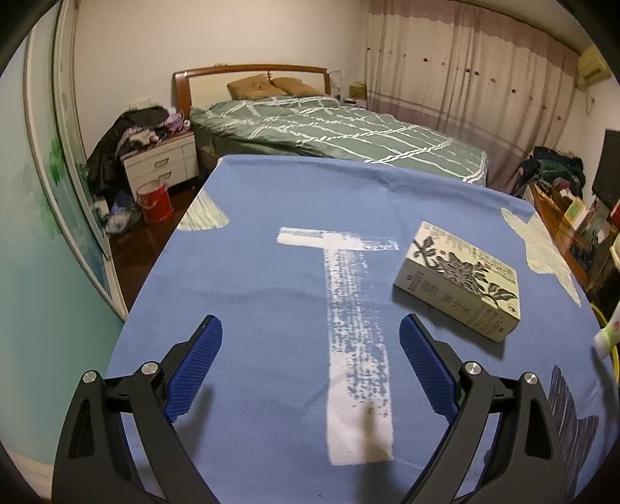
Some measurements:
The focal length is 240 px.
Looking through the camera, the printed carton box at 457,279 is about 16cm away.
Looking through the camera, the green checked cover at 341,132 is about 126cm away.
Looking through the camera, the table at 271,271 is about 20cm away.
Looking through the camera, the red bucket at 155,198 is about 135cm away.
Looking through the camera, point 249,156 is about 33cm away.
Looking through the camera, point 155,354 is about 13cm away.
